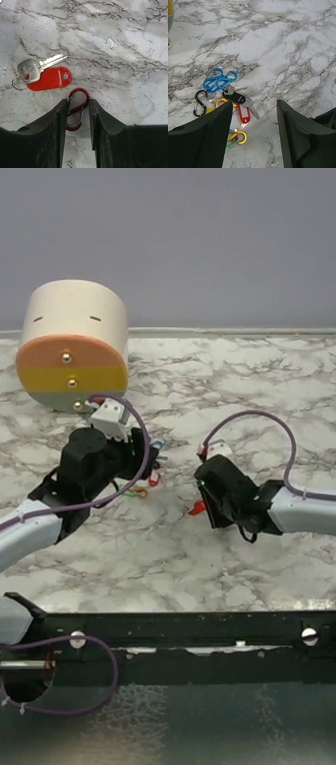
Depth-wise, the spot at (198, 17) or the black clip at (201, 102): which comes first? the black clip at (201, 102)
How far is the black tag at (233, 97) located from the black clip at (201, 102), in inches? 2.4 inches
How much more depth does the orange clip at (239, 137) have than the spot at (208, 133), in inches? 7.0 inches
